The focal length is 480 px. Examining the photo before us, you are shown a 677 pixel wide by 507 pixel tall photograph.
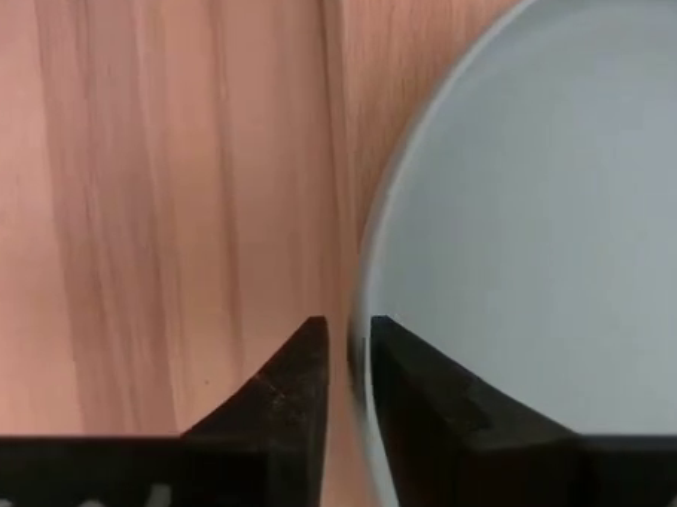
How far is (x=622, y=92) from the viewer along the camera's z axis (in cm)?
14.2

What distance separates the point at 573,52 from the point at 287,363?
115mm

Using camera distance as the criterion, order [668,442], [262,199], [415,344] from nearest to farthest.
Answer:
[668,442]
[415,344]
[262,199]

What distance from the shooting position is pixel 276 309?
0.160 meters

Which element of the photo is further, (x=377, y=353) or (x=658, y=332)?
(x=658, y=332)

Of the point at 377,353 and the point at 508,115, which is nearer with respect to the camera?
the point at 377,353

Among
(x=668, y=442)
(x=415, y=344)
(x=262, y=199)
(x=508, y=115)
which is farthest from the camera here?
(x=262, y=199)

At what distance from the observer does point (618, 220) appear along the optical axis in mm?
151

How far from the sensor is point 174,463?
33mm

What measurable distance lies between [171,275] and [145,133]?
0.044 metres

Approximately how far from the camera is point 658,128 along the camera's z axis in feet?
0.492

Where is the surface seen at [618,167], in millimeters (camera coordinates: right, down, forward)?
(83, -26, 148)

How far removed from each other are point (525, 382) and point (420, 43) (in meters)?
0.102

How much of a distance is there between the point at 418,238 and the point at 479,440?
7.5 cm

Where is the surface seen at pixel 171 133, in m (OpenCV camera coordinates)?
(-0.051, -0.037, 0.143)

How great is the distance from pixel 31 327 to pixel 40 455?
12.4 centimetres

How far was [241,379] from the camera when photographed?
159 mm

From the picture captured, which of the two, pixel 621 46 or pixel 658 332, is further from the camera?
pixel 658 332

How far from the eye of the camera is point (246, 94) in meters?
0.149

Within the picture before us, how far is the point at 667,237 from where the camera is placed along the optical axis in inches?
6.22

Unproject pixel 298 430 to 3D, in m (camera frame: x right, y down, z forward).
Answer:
(-0.005, 0.022, 0.060)

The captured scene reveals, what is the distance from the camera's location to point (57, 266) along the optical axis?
136 mm
